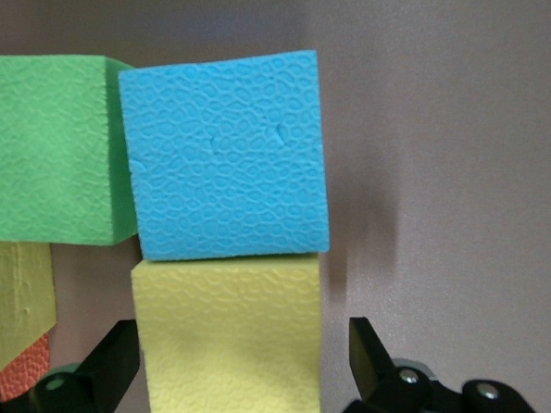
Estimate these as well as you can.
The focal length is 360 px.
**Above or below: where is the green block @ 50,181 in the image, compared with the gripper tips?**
above

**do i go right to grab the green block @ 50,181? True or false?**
false

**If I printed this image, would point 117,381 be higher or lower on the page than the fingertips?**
lower

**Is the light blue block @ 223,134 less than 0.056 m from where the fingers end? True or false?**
false

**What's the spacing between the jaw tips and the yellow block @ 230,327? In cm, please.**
approx. 5.8 cm

